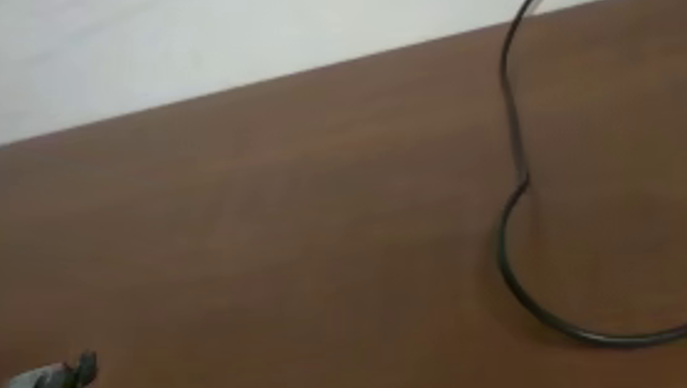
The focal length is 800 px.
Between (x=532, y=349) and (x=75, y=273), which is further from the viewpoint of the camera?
(x=75, y=273)

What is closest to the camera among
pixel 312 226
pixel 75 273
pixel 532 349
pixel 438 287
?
pixel 532 349

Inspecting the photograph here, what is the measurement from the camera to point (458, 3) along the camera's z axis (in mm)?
597

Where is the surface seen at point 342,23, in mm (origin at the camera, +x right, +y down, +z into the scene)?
(1, -135, 632)

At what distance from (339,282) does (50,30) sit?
42.0cm

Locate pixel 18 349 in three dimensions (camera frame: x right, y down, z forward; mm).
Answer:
(-175, 84, 485)

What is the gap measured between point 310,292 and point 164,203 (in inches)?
7.34

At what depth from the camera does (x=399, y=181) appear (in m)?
0.473

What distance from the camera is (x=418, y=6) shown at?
0.607 m

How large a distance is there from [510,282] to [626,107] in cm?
14.7

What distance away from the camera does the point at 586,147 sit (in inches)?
16.70

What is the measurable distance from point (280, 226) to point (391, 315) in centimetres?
12.6

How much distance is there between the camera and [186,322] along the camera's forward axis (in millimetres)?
441

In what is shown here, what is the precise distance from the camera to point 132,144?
68.2cm

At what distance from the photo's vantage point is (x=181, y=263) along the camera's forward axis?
494 millimetres

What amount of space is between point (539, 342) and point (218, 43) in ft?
1.413

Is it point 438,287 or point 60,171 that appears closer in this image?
point 438,287

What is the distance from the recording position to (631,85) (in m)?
0.456

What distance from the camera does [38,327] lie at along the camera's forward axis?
497 mm

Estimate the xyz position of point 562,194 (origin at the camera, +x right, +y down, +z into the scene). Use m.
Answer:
(0.112, 0.000, 0.399)

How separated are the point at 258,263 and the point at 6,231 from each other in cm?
25.9

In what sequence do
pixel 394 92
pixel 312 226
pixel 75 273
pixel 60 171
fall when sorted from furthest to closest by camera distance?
pixel 60 171 → pixel 394 92 → pixel 75 273 → pixel 312 226

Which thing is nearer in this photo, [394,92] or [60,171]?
[394,92]
